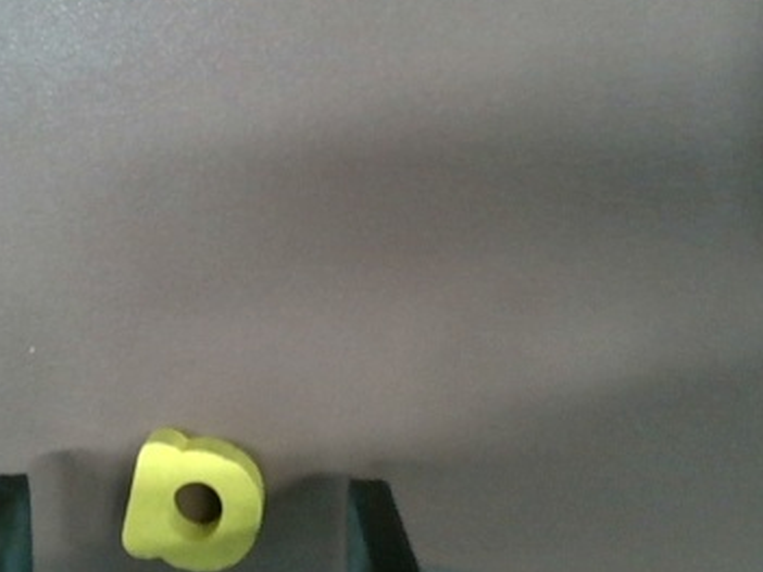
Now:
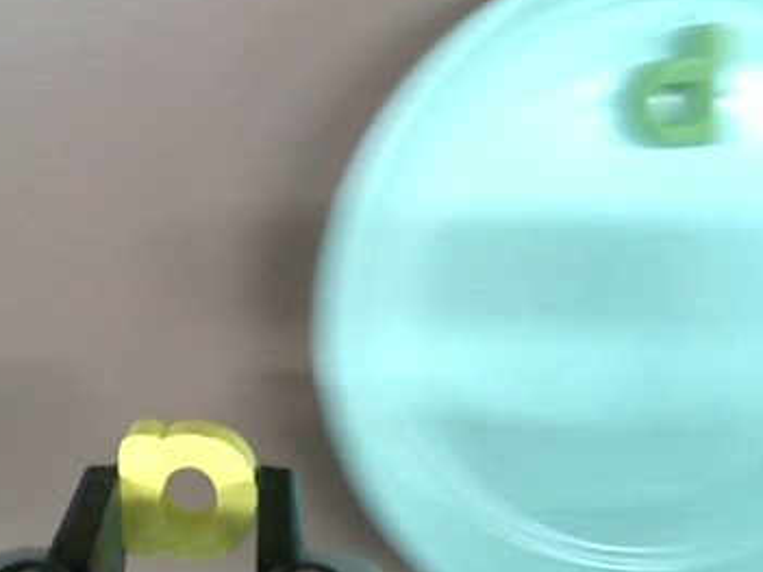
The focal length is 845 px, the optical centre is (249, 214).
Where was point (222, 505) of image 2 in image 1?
moved
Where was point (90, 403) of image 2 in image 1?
[546, 367]
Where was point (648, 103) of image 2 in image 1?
out of view
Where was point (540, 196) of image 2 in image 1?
out of view
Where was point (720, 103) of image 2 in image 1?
out of view
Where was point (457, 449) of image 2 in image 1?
out of view
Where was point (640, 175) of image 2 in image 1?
out of view
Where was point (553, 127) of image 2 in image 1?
out of view
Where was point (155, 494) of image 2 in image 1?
moved
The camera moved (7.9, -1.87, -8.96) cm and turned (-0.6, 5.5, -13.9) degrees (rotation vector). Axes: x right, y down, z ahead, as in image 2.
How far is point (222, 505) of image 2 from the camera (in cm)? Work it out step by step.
Match in image 1: it moved, so can't triangulate
Depth by eye ≈ 15.0 cm
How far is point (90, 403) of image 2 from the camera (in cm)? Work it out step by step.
Match in image 1: (546, 367)
Lens distortion: small
Corrected for the turn = (546, 367) rotated by (0.6, -5.5, 13.9) degrees = (415, 409)
Parallax in x = 415 − 90 = 325 px
Pixels from centre = 415 − 249 = 166 px
Depth = (focal length × move right − pixels from centre × move ahead) ÷ parallax = (845 × 7.9 − 166 × (-8.96)) ÷ 325 = (6675.5 − (-1487.36)) ÷ 325 = 8162.86 ÷ 325 = 25.1 cm
